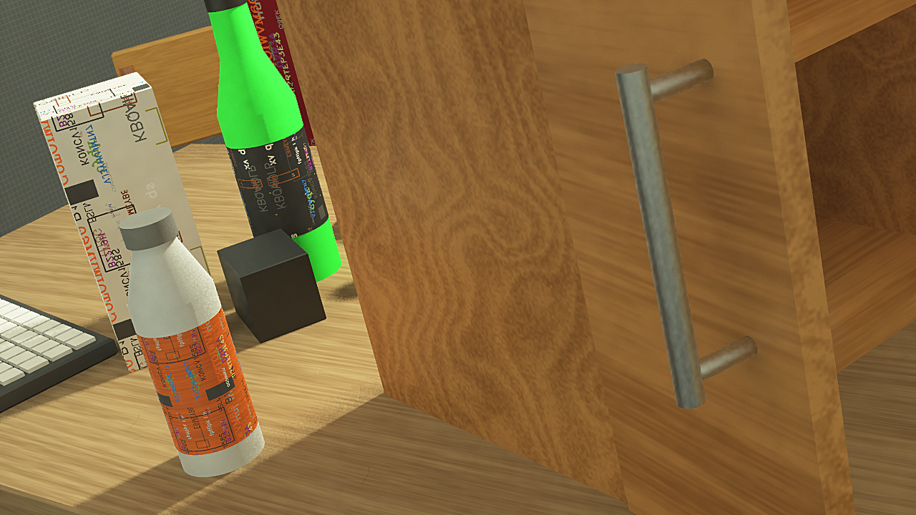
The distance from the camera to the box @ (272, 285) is 92.8 cm.
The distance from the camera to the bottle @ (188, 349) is 74.4 cm.
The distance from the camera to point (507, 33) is 57.8 cm.
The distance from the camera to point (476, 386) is 72.5 cm.
